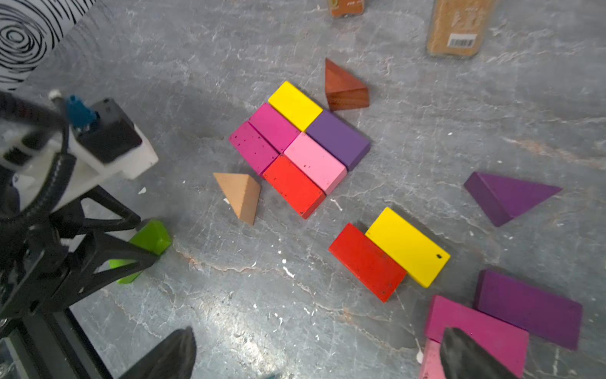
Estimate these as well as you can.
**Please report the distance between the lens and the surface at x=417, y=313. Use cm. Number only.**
19.8

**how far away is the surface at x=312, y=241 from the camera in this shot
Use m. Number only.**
0.242

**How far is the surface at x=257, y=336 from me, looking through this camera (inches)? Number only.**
9.0

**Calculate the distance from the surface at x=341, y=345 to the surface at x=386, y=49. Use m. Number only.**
0.283

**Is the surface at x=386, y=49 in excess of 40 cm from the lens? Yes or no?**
no

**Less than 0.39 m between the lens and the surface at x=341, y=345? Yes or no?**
yes

